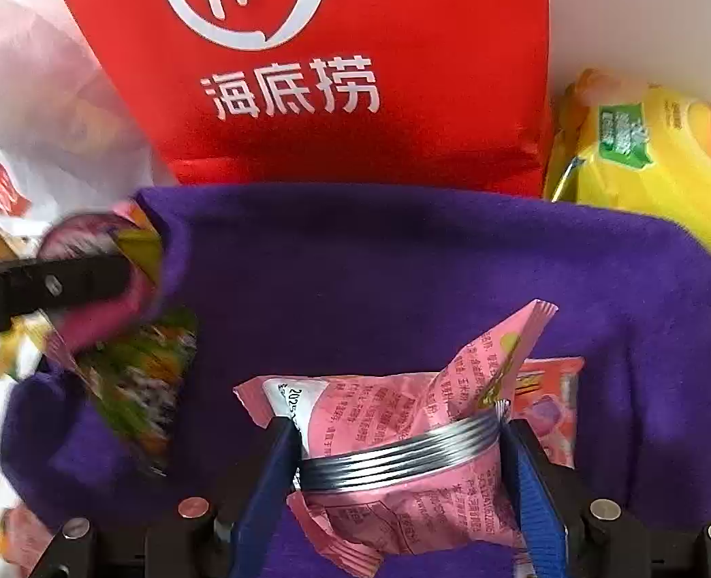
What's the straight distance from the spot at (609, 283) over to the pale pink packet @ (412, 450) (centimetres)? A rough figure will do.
12 centimetres
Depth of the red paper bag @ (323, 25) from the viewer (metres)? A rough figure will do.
0.14 metres
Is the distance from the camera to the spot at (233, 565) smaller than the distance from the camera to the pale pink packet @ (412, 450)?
yep
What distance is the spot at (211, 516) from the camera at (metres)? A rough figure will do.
0.07 metres
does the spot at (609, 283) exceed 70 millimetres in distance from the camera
yep
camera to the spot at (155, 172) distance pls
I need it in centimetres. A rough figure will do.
28 centimetres
